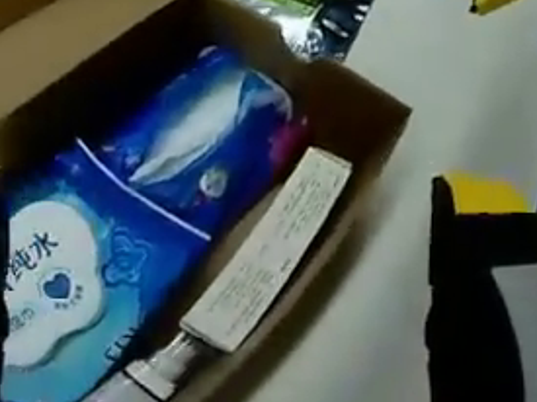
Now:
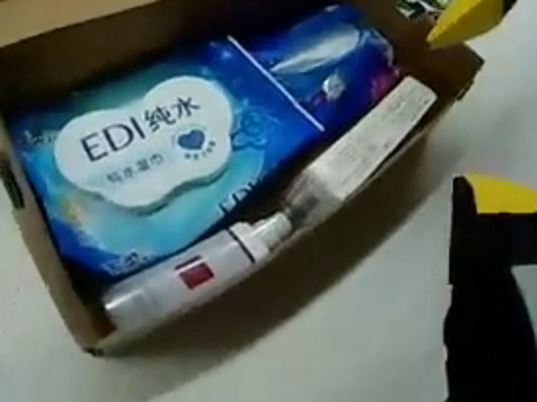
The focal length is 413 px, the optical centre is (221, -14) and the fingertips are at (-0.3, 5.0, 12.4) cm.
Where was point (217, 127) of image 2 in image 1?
[82, 266]
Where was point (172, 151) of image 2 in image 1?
[41, 302]
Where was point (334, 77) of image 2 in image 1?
[213, 170]
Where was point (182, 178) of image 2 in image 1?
[59, 331]
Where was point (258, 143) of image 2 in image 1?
[131, 280]
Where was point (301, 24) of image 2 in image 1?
[172, 84]
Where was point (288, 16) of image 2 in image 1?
[154, 77]
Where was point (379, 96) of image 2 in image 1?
[281, 172]
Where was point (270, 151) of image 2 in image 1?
[145, 288]
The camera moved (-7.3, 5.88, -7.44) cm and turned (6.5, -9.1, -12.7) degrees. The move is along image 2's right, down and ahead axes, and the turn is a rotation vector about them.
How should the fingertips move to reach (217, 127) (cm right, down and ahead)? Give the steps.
Same point in image 1: (82, 266)
Lens distortion: too large to triangulate
Depth ≈ 23.3 cm
Right of the camera ≈ -0.2 cm
Down from the camera ≈ 8.3 cm
From the fingertips = (right, down, depth) − fingertips = (-0.2, 8.3, 23.3) − (-0.3, 5.0, 12.4) = (0.1, 3.3, 10.9) cm
If I closed now, would that point be between the fingertips? no
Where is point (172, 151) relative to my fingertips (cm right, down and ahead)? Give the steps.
Same point in image 1: (41, 302)
Lens distortion: too large to triangulate
Depth ≈ 21.5 cm
Right of the camera ≈ -2.7 cm
Down from the camera ≈ 9.2 cm
From the fingertips = (right, down, depth) − fingertips = (-2.7, 9.2, 21.5) − (-0.3, 5.0, 12.4) = (-2.4, 4.2, 9.1) cm
If I closed now, would that point be between the fingertips? no
